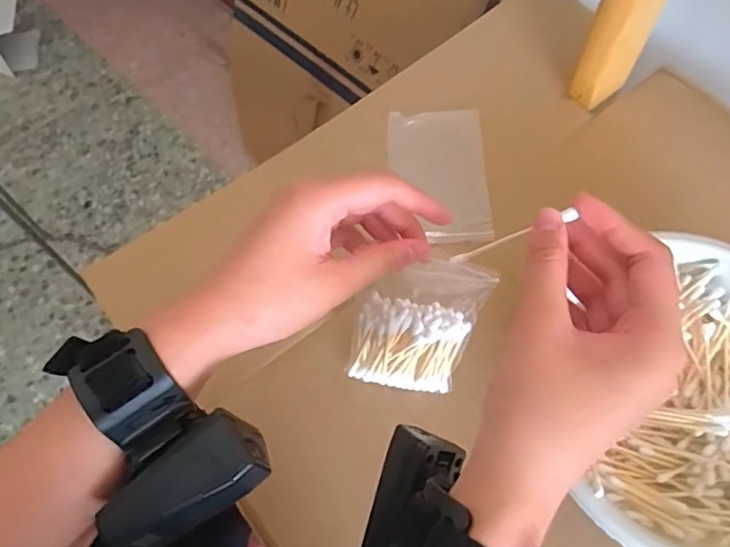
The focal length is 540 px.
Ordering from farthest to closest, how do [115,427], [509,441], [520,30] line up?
[520,30], [115,427], [509,441]

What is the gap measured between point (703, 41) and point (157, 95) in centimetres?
98.6

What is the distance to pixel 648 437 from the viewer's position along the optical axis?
327mm

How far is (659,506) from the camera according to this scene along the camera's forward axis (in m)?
0.307

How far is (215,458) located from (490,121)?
0.433 metres

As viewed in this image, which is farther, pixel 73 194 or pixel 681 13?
pixel 73 194

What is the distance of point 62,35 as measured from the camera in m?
1.224

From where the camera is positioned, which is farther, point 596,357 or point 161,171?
point 161,171

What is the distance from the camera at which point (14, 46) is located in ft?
3.847

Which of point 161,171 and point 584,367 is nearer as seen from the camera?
point 584,367

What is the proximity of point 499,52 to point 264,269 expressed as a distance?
1.316 ft

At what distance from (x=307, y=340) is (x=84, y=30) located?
1261mm

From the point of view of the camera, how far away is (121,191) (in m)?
0.990

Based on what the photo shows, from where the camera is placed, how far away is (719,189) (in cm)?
47.7

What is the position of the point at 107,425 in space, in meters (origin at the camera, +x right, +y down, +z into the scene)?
(-0.109, 0.064, 0.230)

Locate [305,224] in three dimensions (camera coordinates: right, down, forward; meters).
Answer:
(-0.028, -0.023, 0.249)

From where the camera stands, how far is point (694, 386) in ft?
1.087

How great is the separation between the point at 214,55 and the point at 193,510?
3.610 feet

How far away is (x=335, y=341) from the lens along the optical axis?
1.249 feet

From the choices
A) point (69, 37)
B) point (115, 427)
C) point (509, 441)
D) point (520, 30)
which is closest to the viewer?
point (509, 441)

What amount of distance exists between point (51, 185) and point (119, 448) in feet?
3.064

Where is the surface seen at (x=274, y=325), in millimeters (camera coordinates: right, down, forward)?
(-42, 24, 249)

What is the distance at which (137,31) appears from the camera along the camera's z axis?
1.241 meters
